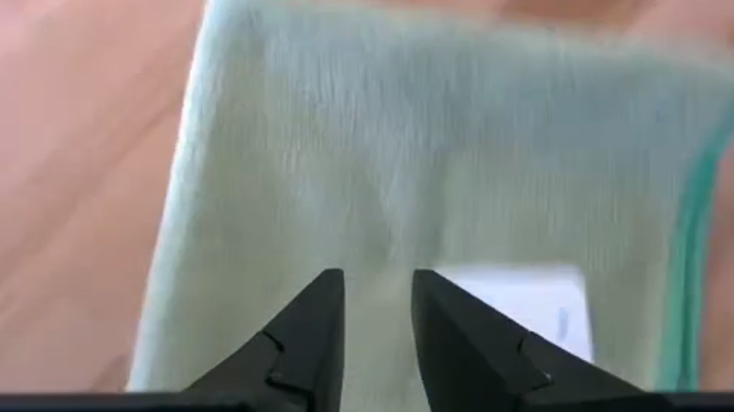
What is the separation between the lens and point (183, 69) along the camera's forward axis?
0.629 ft

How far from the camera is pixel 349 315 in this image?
176mm

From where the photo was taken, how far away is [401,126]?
18.8 cm

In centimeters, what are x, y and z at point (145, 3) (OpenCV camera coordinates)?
(-9.0, -8.3, 19.6)

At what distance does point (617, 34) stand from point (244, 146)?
0.496 feet

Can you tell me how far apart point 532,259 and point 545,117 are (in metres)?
0.054

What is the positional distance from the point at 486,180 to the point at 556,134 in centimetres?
3.2

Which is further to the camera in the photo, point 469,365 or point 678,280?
point 678,280

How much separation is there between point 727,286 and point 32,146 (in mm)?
264

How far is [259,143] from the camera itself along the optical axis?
0.187 m

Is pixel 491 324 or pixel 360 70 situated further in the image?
pixel 360 70

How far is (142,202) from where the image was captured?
182 millimetres

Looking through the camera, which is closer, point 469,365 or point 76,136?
point 469,365

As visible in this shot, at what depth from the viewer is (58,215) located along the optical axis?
18.1 cm

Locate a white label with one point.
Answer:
(530, 310)

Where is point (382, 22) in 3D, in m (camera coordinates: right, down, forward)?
(0.006, -0.071, 0.192)

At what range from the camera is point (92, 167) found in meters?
0.184

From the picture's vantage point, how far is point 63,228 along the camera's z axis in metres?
0.180
